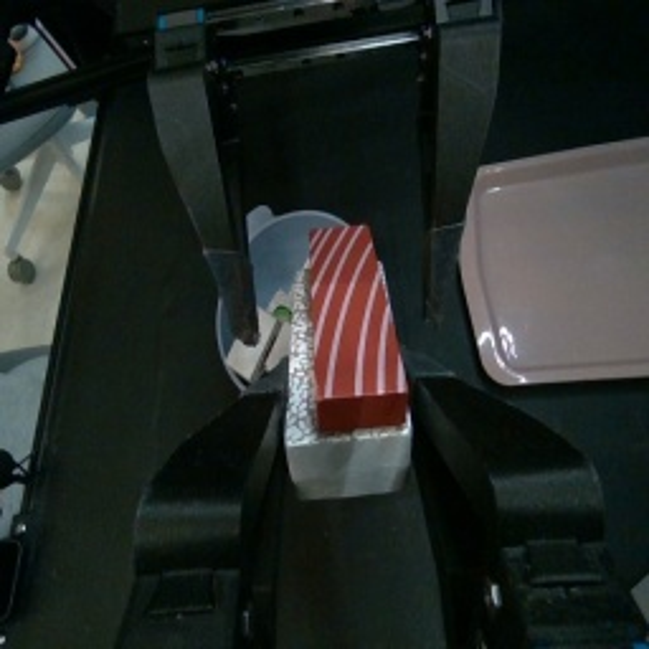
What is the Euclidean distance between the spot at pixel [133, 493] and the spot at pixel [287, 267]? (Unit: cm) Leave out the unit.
18.9
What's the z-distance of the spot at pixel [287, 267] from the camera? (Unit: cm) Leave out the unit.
35.1
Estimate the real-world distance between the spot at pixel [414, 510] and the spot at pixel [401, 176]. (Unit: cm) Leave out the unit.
23.8
